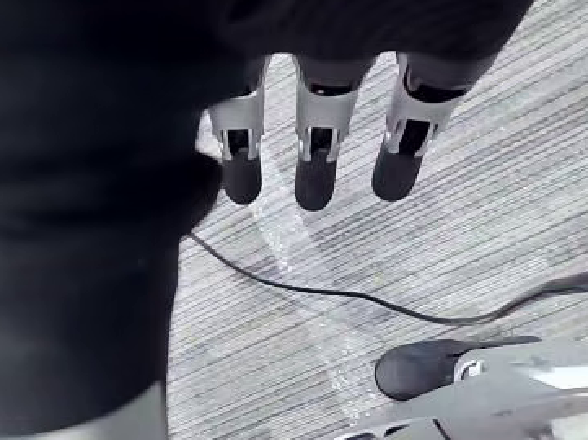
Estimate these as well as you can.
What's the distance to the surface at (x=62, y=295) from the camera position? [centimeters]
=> About 5.1 centimeters.
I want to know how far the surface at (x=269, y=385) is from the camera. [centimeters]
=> It's roughly 59.7 centimeters from the lens.
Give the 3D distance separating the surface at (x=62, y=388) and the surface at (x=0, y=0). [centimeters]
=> That's roughly 4.1 centimeters.
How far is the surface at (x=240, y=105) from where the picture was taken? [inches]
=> Roughly 6.0 inches from the viewpoint.
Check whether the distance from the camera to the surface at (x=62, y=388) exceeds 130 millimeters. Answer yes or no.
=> No
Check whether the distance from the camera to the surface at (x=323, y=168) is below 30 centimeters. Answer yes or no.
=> Yes
